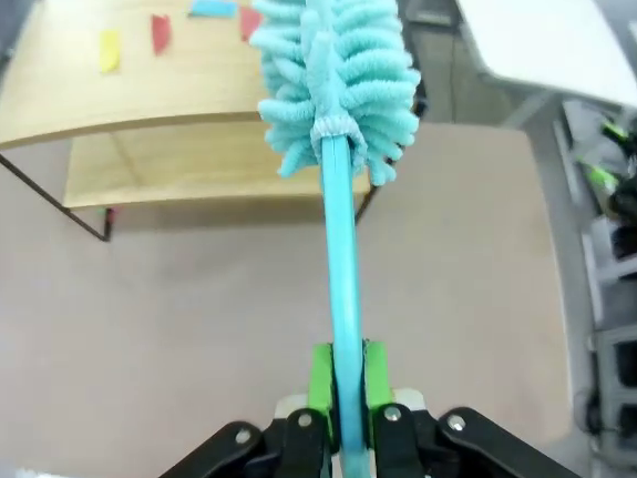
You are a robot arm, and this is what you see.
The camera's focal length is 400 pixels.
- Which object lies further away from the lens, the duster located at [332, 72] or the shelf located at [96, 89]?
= shelf
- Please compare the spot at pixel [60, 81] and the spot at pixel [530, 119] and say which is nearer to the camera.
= spot at pixel [60, 81]
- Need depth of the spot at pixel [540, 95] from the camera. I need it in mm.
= 978
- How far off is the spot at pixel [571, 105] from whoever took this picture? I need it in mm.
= 1820
